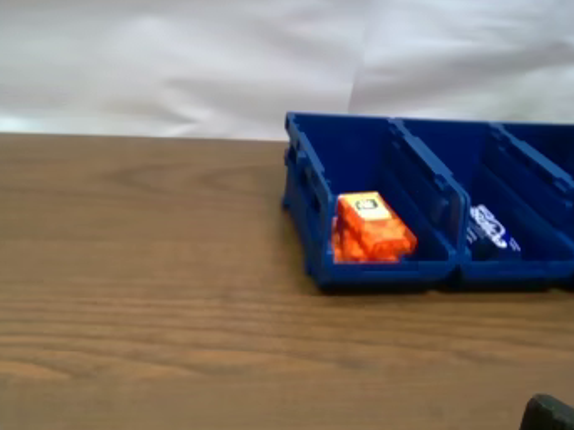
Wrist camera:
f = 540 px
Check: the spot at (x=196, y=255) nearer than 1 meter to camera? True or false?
true
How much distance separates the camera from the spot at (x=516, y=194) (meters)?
0.474 meters
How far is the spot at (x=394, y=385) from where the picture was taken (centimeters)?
33.4 centimeters
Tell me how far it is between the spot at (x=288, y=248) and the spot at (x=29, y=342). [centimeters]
21.0 centimeters
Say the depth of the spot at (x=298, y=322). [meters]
0.373 meters
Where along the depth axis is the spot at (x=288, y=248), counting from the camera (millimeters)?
448 millimeters
